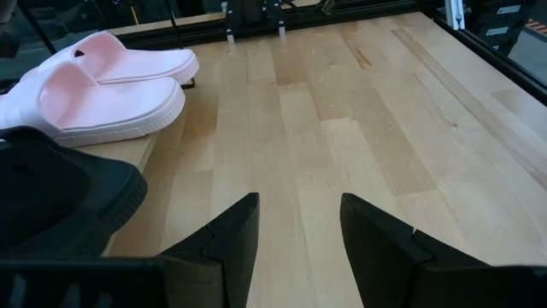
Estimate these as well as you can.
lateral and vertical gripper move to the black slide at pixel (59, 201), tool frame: 132 mm left; 21 mm down
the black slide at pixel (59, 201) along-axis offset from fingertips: 39 mm
